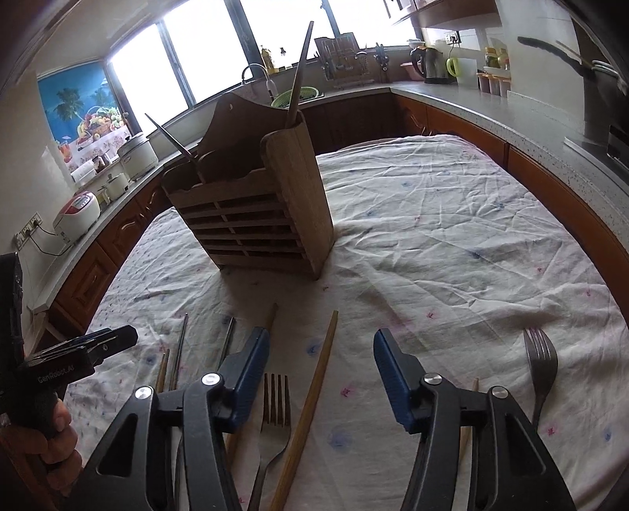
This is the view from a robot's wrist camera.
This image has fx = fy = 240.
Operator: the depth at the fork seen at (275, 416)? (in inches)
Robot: 5.9 in
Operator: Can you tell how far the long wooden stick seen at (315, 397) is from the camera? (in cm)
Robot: 15.5 cm
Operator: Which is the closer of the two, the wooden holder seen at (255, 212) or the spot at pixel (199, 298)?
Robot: the wooden holder seen at (255, 212)
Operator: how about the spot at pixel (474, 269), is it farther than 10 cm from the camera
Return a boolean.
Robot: true
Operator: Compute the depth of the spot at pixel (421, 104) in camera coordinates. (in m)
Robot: 0.676 m
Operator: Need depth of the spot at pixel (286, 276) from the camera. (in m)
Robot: 0.248 m
